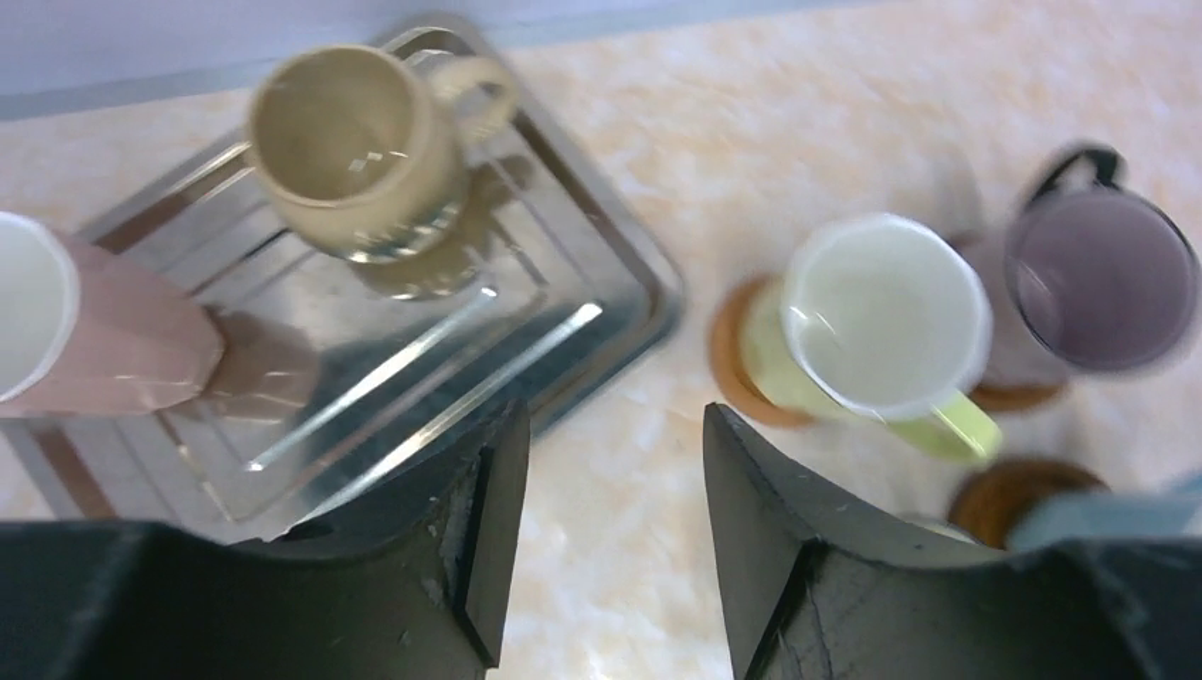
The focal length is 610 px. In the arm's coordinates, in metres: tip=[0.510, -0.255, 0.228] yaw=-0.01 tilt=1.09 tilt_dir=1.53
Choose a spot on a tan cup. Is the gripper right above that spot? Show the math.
Tan cup: at (355, 149)
Spot straight below the gripper: (594, 453)
Error right in the image: about -0.139 m
Error up in the image: about 0.171 m
Image right, in the arm's axes = (cos(yaw), sin(yaw)) = (cos(-0.01), sin(-0.01)) = (1.000, -0.010)
Image up, in the arm's axes = (-sin(yaw), cos(yaw)) = (0.010, 1.000)
Move = error right * image right + error up * image up = -0.139 * (1.000, -0.010) + 0.171 * (0.010, 1.000) = (-0.137, 0.172) m
New position = tip + move = (0.510, -0.255) + (-0.137, 0.172) = (0.373, -0.083) m
Length of the move = sqrt((-0.137)^2 + 0.172^2) = 0.220 m
Lined up (within 0.02 m)? 0.220 >= 0.02, so no
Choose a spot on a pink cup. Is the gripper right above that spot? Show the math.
Pink cup: at (99, 340)
Spot straight below the gripper: (594, 453)
Error right in the image: about -0.209 m
Error up in the image: about 0.042 m
Image right, in the arm's axes = (cos(yaw), sin(yaw)) = (cos(-0.01), sin(-0.01)) = (1.000, -0.010)
Image up, in the arm's axes = (-sin(yaw), cos(yaw)) = (0.010, 1.000)
Move = error right * image right + error up * image up = -0.209 * (1.000, -0.010) + 0.042 * (0.010, 1.000) = (-0.209, 0.044) m
New position = tip + move = (0.510, -0.255) + (-0.209, 0.044) = (0.301, -0.211) m
Length of the move = sqrt((-0.209)^2 + 0.044^2) = 0.214 m
Lined up (within 0.02 m)? 0.214 >= 0.02, so no
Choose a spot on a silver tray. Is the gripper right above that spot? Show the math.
Silver tray: at (425, 354)
Spot straight below the gripper: (594, 453)
Error right in the image: about -0.098 m
Error up in the image: about 0.056 m
Image right, in the arm's axes = (cos(yaw), sin(yaw)) = (cos(-0.01), sin(-0.01)) = (1.000, -0.010)
Image up, in the arm's axes = (-sin(yaw), cos(yaw)) = (0.010, 1.000)
Move = error right * image right + error up * image up = -0.098 * (1.000, -0.010) + 0.056 * (0.010, 1.000) = (-0.097, 0.057) m
New position = tip + move = (0.510, -0.255) + (-0.097, 0.057) = (0.413, -0.198) m
Length of the move = sqrt((-0.097)^2 + 0.057^2) = 0.113 m
Lined up (within 0.02 m)? 0.113 >= 0.02, so no
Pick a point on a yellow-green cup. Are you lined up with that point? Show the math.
Yellow-green cup: at (886, 319)
Spot straight below the gripper: (594, 453)
Error right in the image: about 0.126 m
Error up in the image: about 0.054 m
Image right, in the arm's axes = (cos(yaw), sin(yaw)) = (cos(-0.01), sin(-0.01)) = (1.000, -0.010)
Image up, in the arm's axes = (-sin(yaw), cos(yaw)) = (0.010, 1.000)
Move = error right * image right + error up * image up = 0.126 * (1.000, -0.010) + 0.054 * (0.010, 1.000) = (0.127, 0.053) m
New position = tip + move = (0.510, -0.255) + (0.127, 0.053) = (0.637, -0.202) m
Length of the move = sqrt(0.127^2 + 0.053^2) = 0.138 m
Lined up (within 0.02 m)? 0.138 >= 0.02, so no
